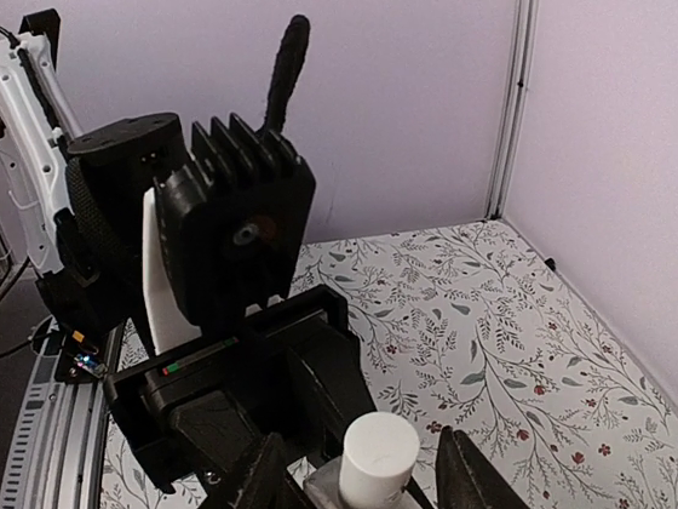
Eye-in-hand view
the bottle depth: 3 inches
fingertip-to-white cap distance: 1 inch
